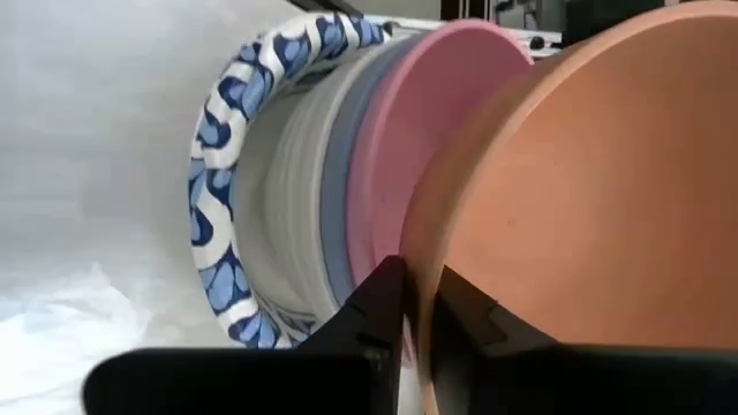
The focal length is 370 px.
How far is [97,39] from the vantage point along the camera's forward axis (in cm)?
14.9

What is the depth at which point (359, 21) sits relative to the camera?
0.569ft

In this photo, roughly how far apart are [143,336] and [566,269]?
18.4 cm

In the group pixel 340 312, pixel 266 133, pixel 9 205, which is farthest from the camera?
pixel 266 133

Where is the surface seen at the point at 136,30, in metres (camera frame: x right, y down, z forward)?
(-0.102, -0.077, 0.159)

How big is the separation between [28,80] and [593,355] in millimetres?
188

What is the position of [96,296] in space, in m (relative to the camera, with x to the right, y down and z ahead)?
(-0.114, 0.036, 0.151)

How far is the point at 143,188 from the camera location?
16.4cm

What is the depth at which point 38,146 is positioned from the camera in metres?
0.14

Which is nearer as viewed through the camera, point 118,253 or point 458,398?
point 458,398

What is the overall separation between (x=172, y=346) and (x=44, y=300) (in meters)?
0.06

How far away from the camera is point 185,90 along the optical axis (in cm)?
17.4

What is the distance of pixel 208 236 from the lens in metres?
0.13

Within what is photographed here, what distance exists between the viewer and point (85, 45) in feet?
0.48

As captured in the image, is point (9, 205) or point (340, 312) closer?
point (340, 312)

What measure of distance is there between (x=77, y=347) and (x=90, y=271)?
0.03 meters

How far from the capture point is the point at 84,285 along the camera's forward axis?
0.15 m

